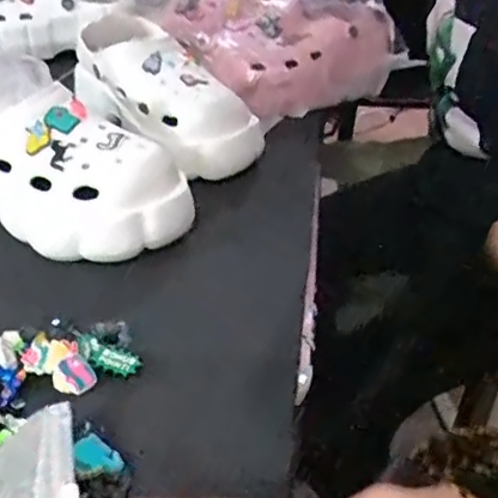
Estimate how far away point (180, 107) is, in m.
0.660
